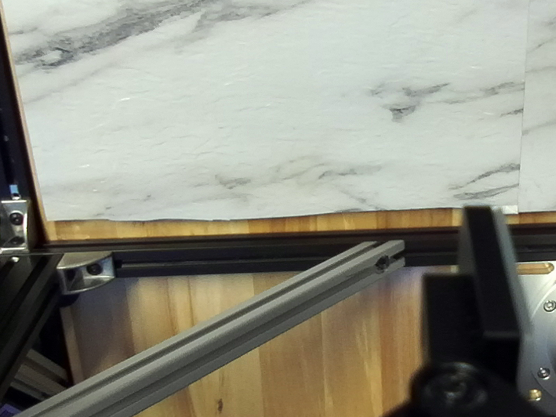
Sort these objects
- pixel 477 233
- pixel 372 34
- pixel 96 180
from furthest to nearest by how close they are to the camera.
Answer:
pixel 96 180 > pixel 372 34 > pixel 477 233

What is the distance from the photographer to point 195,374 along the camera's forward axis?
1.436 feet

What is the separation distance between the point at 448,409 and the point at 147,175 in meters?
0.454

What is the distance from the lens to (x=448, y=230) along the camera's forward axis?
541 mm

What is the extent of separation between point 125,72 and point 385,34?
157mm

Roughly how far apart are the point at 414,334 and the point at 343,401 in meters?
0.076

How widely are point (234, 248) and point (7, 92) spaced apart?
16.5 cm

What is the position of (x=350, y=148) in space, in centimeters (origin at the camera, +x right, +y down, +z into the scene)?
(4.6, -3.8, 52.1)

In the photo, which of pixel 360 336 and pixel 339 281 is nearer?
pixel 339 281

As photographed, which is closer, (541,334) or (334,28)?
(334,28)

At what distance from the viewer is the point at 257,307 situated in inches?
18.39

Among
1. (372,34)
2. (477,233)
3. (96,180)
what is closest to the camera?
(477,233)

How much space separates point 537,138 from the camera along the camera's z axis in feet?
1.678

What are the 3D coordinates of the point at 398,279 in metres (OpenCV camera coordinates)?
(0.083, 0.049, 0.562)

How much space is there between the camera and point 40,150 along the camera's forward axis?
0.535 m

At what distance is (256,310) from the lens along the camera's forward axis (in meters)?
0.463

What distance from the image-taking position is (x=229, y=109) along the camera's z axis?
516 millimetres

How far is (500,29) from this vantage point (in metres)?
0.486

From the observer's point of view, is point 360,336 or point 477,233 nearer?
point 477,233

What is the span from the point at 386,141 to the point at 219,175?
107mm

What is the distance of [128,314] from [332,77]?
218 millimetres

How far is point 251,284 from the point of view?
56.6 cm

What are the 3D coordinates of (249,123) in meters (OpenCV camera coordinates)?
(-0.016, -0.052, 0.518)
